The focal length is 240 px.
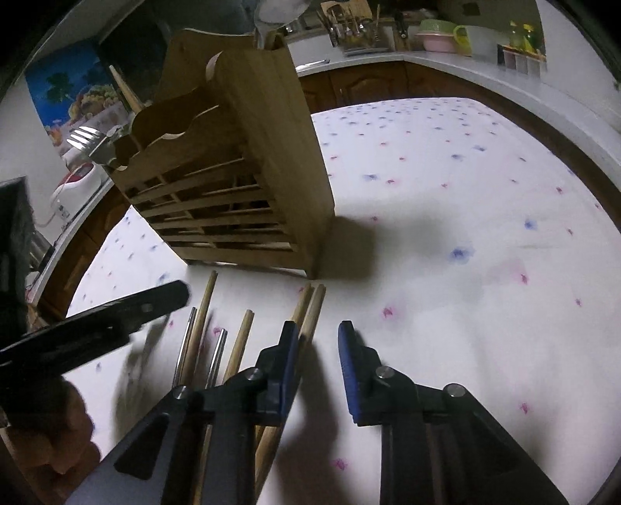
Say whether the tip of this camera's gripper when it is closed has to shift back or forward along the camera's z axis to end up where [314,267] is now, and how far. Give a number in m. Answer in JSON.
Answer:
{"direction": "forward", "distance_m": 0.024}

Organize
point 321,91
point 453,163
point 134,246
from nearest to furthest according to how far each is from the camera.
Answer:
point 453,163
point 134,246
point 321,91

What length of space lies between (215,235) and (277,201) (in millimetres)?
63

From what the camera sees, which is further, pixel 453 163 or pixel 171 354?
pixel 453 163

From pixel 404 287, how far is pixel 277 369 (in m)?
0.09

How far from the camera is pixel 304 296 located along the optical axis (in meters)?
0.15

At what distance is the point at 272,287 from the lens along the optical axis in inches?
6.27

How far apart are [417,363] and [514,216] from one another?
0.14m

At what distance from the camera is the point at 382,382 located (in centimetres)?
7.1

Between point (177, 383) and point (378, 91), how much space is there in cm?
120.1

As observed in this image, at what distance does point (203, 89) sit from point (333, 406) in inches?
8.04

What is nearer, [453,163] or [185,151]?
[185,151]

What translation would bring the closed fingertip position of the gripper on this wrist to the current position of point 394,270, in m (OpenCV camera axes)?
(0.046, -0.034, 0.010)

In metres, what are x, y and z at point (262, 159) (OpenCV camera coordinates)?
(-0.023, -0.046, 0.093)

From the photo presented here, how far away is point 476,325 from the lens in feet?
0.34

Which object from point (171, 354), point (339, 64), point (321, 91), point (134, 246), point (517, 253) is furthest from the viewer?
point (321, 91)

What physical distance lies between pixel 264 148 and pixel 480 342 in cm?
13.9

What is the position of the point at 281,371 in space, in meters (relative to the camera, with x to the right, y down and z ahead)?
(-0.012, 0.038, 0.080)

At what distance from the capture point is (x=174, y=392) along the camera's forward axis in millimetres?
62

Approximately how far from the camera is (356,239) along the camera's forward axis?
16.4cm

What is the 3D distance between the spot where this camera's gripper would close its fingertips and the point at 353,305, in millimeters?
25

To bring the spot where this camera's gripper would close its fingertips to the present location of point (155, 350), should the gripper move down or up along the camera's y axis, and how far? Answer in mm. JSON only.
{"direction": "down", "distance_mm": 31}

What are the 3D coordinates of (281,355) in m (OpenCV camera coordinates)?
(-0.013, 0.035, 0.090)

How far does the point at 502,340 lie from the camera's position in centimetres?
9.2

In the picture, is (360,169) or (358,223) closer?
(358,223)

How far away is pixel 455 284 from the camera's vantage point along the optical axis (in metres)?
0.12

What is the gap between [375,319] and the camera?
0.409ft
